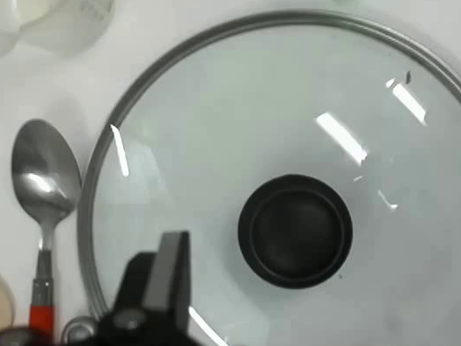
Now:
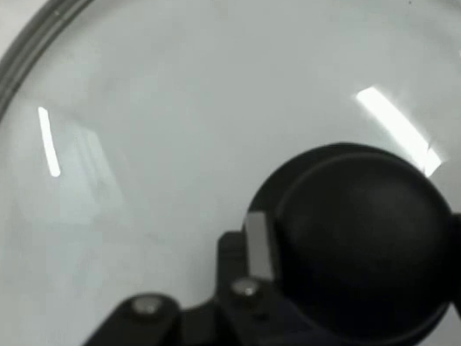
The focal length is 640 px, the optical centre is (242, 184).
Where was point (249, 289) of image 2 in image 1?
on the gripper
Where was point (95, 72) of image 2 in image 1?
[141, 112]
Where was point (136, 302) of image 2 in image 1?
on the gripper
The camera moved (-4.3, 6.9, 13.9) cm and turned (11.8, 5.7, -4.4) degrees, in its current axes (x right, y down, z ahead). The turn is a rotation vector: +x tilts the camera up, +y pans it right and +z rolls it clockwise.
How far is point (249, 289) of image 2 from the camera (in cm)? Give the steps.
In image 1: it moves with the camera, so can't triangulate
Depth by eye ≈ 12.4 cm
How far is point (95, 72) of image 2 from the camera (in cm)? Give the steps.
In image 1: (141, 112)
Lens distortion: small
With the camera's turn undone = (141, 112) rotated by (-11.8, -5.7, 4.4) degrees = (76, 234)
Parallax in y = 234 - 72 = 162 px
Pixels from centre = 234 - 184 = 50 px
Depth = (focal length · move down - pixels from centre · move ahead) / parallax = (640 · 6.9 - 50 · 13.9) / 162 = (4416 - 695) / 162 = 3721 / 162 = 23.0 cm
